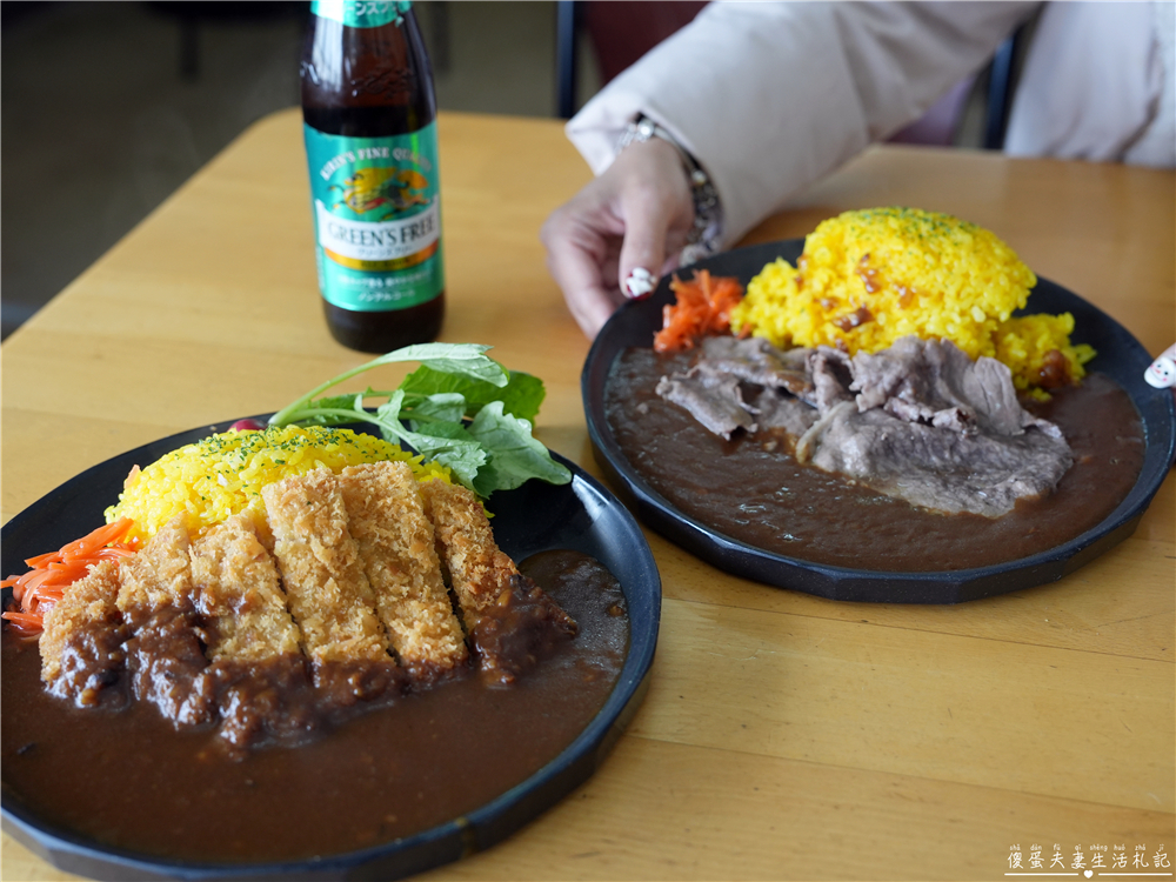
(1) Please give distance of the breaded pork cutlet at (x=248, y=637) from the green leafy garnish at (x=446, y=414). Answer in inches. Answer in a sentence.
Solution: A string stretched from the breaded pork cutlet at (x=248, y=637) to the green leafy garnish at (x=446, y=414) would measure 5.1 in.
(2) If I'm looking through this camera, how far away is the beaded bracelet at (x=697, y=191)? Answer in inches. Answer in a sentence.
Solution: The camera sees the beaded bracelet at (x=697, y=191) at a depth of 30.0 in.
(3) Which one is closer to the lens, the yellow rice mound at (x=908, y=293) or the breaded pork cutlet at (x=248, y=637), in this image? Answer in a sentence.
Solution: Between the yellow rice mound at (x=908, y=293) and the breaded pork cutlet at (x=248, y=637), the lens is nearest to the breaded pork cutlet.
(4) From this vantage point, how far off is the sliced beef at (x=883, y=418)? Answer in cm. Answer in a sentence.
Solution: The sliced beef at (x=883, y=418) has a depth from the camera of 60.4 cm.
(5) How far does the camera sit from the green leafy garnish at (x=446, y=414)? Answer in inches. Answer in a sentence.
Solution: The green leafy garnish at (x=446, y=414) lies at roughly 22.6 in from the camera.
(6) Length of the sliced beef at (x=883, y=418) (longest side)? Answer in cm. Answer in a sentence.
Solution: The length of the sliced beef at (x=883, y=418) is about 16.6 cm.
